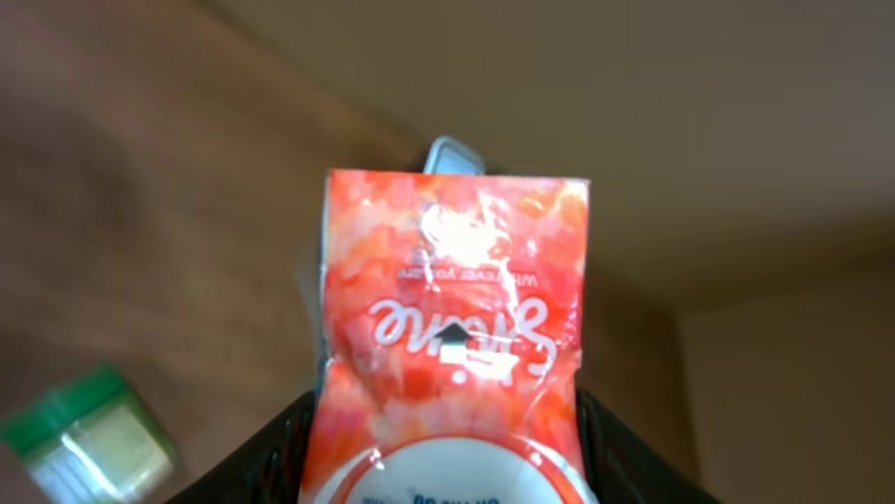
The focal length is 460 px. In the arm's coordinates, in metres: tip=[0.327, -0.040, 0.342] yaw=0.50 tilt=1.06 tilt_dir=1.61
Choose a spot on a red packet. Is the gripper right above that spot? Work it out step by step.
Red packet: at (455, 251)
Going straight down, the gripper lands at: (443, 413)
Gap right in the image ~ -0.013 m (measured parallel to the ground, though from here the point appears right of the landing spot)
Gap up in the image ~ 0.026 m
Image right, in the arm's axes = (cos(yaw), sin(yaw)) = (cos(0.50), sin(0.50)) = (0.878, 0.479)
Image up, in the arm's axes = (-sin(yaw), cos(yaw)) = (-0.479, 0.878)
Move = gap right * image right + gap up * image up = -0.013 * (0.878, 0.479) + 0.026 * (-0.479, 0.878) = (-0.024, 0.017) m
New position = tip + move = (0.327, -0.040) + (-0.024, 0.017) = (0.303, -0.023) m
Length of the move = sqrt((-0.024)**2 + 0.017**2) = 0.029 m
Lined up (within 0.02 m)? 0.029 >= 0.02, so no
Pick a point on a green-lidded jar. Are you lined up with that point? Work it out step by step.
Green-lidded jar: at (91, 445)
Going straight down, the gripper lands at: (443, 413)
Gap right in the image ~ -0.043 m
Gap up in the image ~ -0.002 m
Image right, in the arm's axes = (cos(yaw), sin(yaw)) = (cos(0.50), sin(0.50)) = (0.878, 0.479)
Image up, in the arm's axes = (-sin(yaw), cos(yaw)) = (-0.479, 0.878)
Move = gap right * image right + gap up * image up = -0.043 * (0.878, 0.479) + (-0.002) * (-0.479, 0.878) = (-0.037, -0.022) m
New position = tip + move = (0.327, -0.040) + (-0.037, -0.022) = (0.290, -0.062) m
Length of the move = sqrt((-0.037)**2 + (-0.022)**2) = 0.043 m
Lined up (within 0.02 m)? 0.043 >= 0.02, so no
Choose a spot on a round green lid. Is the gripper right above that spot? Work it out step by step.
Round green lid: at (73, 401)
Going straight down, the gripper lands at: (443, 413)
Gap right in the image ~ -0.059 m
Gap up in the image ~ 0.023 m
Image right, in the arm's axes = (cos(yaw), sin(yaw)) = (cos(0.50), sin(0.50)) = (0.878, 0.479)
Image up, in the arm's axes = (-sin(yaw), cos(yaw)) = (-0.479, 0.878)
Move = gap right * image right + gap up * image up = -0.059 * (0.878, 0.479) + 0.023 * (-0.479, 0.878) = (-0.063, -0.008) m
New position = tip + move = (0.327, -0.040) + (-0.063, -0.008) = (0.264, -0.048) m
Length of the move = sqrt((-0.063)**2 + (-0.008)**2) = 0.064 m
Lined up (within 0.02 m)? 0.064 >= 0.02, so no
